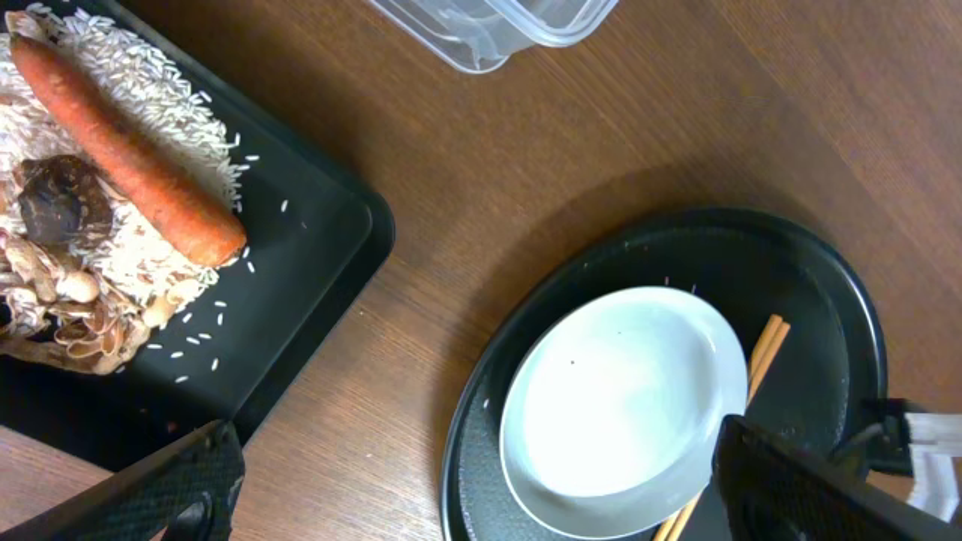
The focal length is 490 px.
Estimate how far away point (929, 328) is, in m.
0.42
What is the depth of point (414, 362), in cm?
30.7
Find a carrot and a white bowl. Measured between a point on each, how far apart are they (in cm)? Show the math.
Carrot: at (199, 226), depth ≈ 22.7 cm
White bowl: at (629, 383), depth ≈ 34.5 cm
Gap across the image ≈ 25.7 cm
Depth gap = 34.5 − 22.7 = 11.8 cm
Total distance = √(gap across the image² + depth gap²) = √(25.7² + 11.8²) = 28.3 cm
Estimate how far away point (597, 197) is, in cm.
31.4
